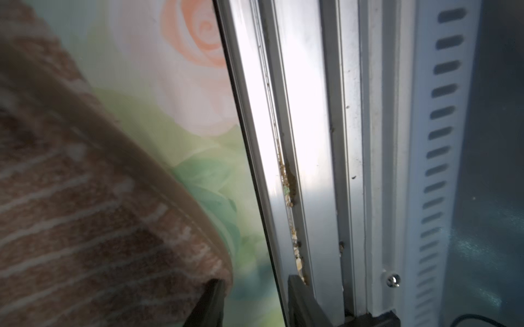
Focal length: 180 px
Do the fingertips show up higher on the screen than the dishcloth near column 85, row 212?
no

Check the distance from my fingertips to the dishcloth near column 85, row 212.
approx. 8.1 cm

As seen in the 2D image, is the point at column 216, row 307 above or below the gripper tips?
below

